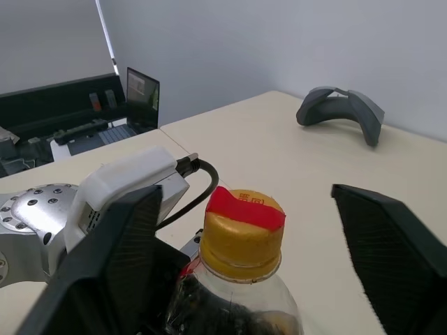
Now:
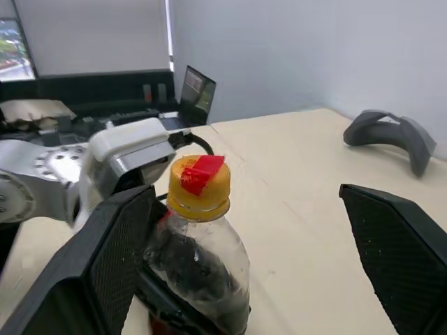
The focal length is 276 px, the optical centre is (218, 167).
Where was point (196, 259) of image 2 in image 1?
moved
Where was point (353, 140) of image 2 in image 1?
[307, 120]
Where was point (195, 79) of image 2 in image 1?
[137, 81]
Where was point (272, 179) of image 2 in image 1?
[232, 175]
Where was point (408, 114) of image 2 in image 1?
[352, 88]
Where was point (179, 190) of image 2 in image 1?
moved
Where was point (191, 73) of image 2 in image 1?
[132, 75]
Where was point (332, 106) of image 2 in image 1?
[281, 88]
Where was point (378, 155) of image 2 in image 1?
[333, 131]
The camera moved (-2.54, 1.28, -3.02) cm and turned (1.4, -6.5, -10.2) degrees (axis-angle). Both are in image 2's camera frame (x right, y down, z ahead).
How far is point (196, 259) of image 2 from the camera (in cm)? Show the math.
Same point in image 1: it moved, so can't triangulate
Estimated depth ≈ 13.6 cm
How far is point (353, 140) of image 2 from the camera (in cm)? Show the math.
Same point in image 1: (307, 120)
Lens distortion: small
With the camera's turn undone = (307, 120) rotated by (-1.4, 6.5, 10.2) degrees = (349, 145)
Disparity in y = 145 − 140 = 5 px, too small to triangulate
Estimated depth ≈ 59.7 cm
